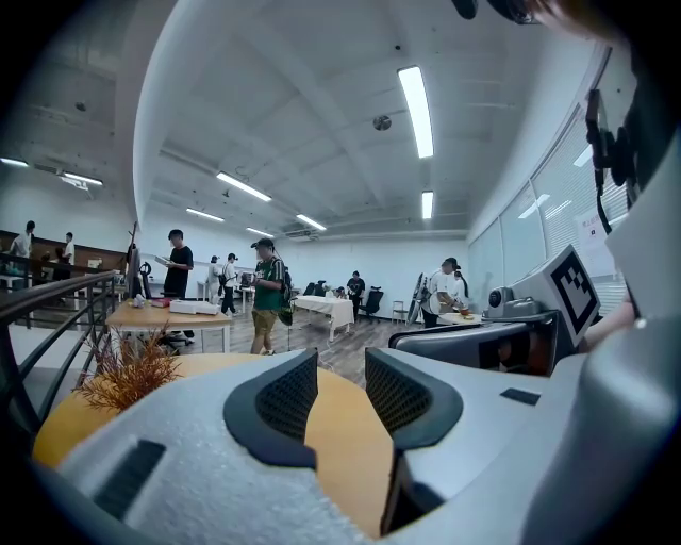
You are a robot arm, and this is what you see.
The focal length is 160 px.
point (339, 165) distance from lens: 125 in
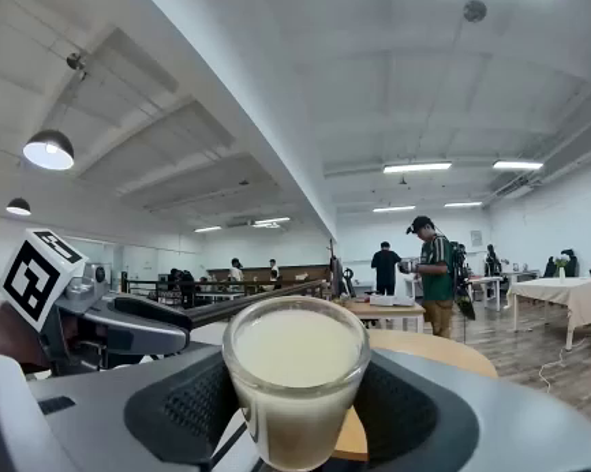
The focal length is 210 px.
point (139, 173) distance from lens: 182 in
